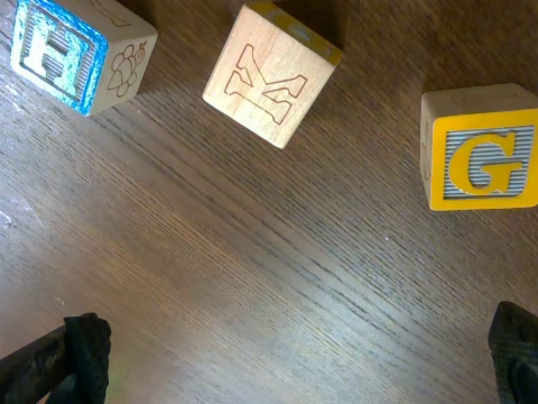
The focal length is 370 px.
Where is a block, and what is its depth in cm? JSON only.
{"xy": [277, 63], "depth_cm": 10.4}
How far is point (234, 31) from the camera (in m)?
0.103
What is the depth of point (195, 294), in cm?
20.0
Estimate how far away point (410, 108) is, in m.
0.130
